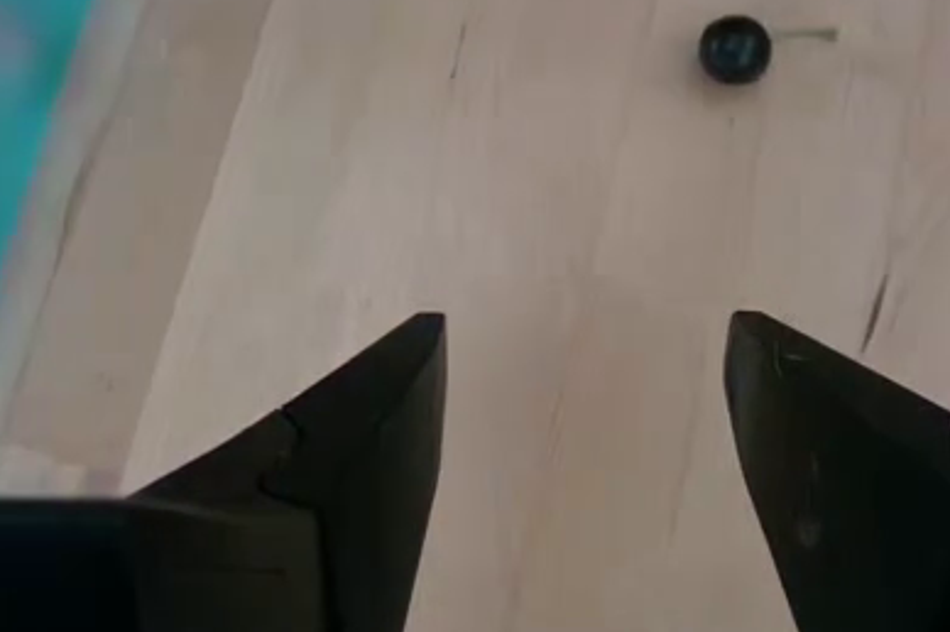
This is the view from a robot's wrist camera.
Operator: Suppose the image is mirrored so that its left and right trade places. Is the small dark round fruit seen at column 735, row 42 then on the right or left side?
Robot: left
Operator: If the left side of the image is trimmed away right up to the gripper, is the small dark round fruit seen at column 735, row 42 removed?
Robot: no
